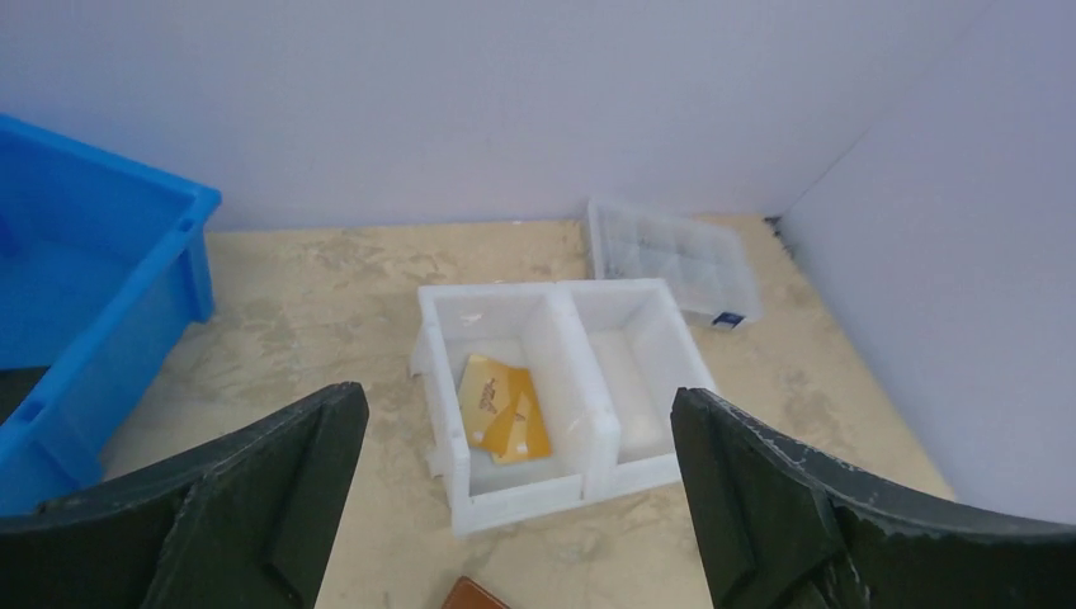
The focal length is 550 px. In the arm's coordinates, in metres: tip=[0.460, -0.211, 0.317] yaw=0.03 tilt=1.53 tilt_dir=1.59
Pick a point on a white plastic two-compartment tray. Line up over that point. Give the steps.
White plastic two-compartment tray: at (555, 289)
Where the gripper would land: (379, 608)
Gap right in the image ~ 0.093 m
Gap up in the image ~ 0.240 m
Image right, in the arm's axes = (cos(yaw), sin(yaw)) = (cos(0.03), sin(0.03)) = (1.000, 0.030)
Image up, in the arm's axes = (-sin(yaw), cos(yaw)) = (-0.030, 1.000)
Move = gap right * image right + gap up * image up = 0.093 * (1.000, 0.030) + 0.240 * (-0.030, 1.000) = (0.086, 0.243) m
Target = tip + move = (0.460, -0.211) + (0.086, 0.243) = (0.546, 0.032) m
Distance to move = sqrt(0.086**2 + 0.243**2) = 0.258 m
Lined up before the move (within 0.02 m)? 0.258 >= 0.02, so no
